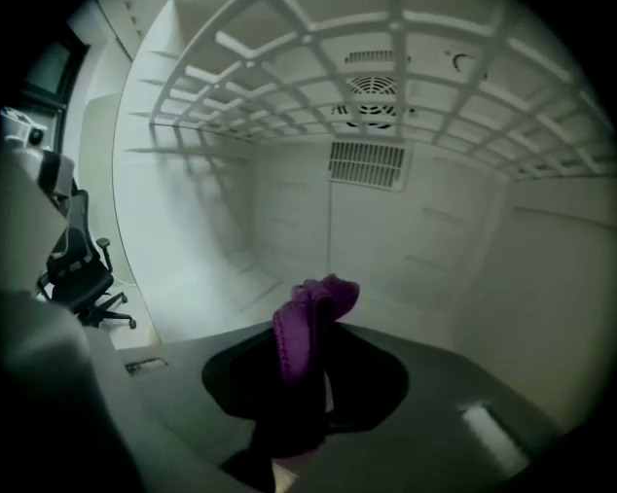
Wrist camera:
dist the cloth at column 309, row 324 to pixel column 307, row 346?
=> around 1.3 centimeters
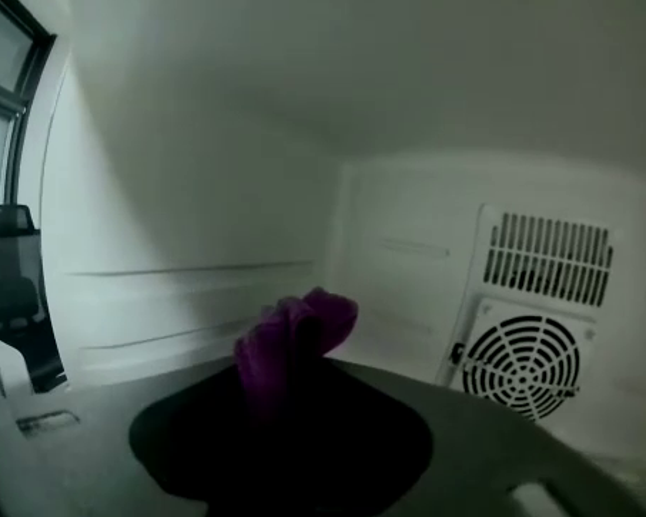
dist pixel column 475, row 154 to pixel column 188, row 205?
=> around 17.9 centimeters
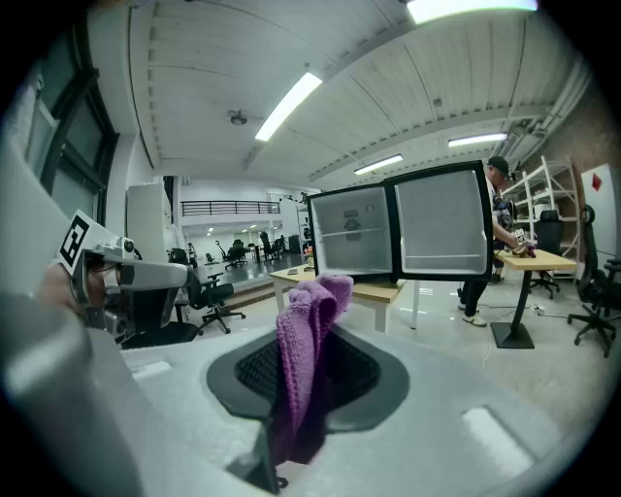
dist the cloth at column 303, row 354 to pixel column 418, row 219?
=> around 64.3 centimeters
